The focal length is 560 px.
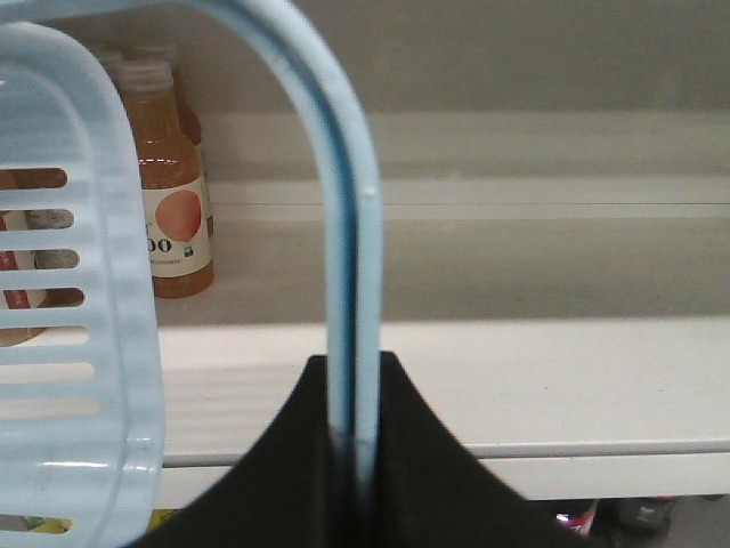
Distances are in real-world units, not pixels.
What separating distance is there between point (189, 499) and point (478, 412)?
196mm

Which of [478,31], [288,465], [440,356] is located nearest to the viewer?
[288,465]

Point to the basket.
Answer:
(69, 309)

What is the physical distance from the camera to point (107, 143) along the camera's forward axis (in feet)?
0.68

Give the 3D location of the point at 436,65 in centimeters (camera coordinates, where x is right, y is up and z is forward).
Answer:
(8.7, 18.9, 58.3)

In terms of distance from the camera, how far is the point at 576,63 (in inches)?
22.96

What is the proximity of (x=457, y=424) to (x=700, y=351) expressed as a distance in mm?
204

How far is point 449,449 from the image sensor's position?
84 millimetres

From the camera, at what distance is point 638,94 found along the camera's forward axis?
0.60 m

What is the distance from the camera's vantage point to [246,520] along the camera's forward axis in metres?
0.06

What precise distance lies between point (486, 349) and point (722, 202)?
0.42m

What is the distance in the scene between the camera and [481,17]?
560mm

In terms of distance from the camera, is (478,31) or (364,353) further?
(478,31)

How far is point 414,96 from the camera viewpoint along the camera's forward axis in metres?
0.60

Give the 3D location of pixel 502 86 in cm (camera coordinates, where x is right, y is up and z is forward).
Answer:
(15.8, 17.1, 59.3)

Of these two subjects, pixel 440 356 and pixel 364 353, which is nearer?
pixel 364 353

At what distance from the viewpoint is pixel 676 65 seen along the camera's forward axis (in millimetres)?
586

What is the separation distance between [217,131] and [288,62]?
0.55 m
